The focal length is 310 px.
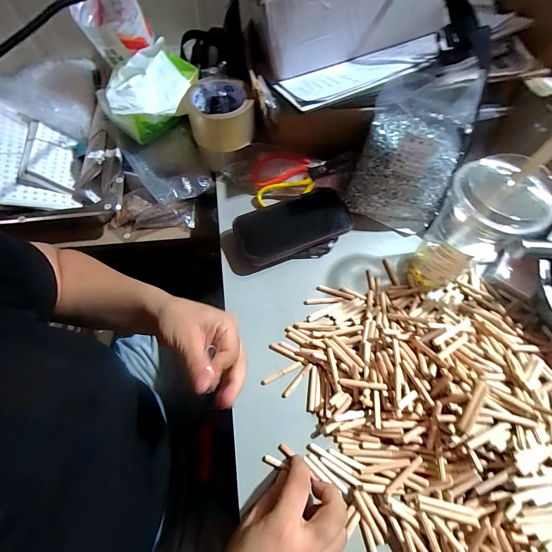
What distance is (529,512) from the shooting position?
0.920 ft

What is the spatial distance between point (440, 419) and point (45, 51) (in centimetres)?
82.3

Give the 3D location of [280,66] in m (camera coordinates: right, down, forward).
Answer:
(0.007, -0.298, 0.437)

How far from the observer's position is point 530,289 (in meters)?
0.40

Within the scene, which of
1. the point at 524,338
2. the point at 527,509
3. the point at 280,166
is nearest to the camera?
the point at 527,509

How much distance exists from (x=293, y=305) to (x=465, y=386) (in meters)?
0.21

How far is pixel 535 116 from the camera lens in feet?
1.28

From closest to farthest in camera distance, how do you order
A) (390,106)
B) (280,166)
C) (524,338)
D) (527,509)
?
1. (527,509)
2. (524,338)
3. (390,106)
4. (280,166)

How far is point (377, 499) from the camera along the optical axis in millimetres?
308

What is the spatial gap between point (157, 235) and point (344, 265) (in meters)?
0.32

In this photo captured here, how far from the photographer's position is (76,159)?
516mm

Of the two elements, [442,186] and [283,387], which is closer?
[283,387]

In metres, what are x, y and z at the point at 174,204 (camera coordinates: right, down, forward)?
(-0.177, -0.124, 0.535)

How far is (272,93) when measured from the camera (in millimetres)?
433

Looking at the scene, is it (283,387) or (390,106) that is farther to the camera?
(390,106)

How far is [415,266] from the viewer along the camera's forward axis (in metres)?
0.42

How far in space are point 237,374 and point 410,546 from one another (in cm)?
22.2

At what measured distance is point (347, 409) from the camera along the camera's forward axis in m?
0.34

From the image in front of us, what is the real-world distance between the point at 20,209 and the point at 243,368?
421 millimetres

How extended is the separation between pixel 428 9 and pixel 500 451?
0.52 metres

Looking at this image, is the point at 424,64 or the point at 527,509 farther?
the point at 424,64

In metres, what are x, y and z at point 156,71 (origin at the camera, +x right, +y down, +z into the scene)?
(-0.171, -0.292, 0.439)

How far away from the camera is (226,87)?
45.0cm
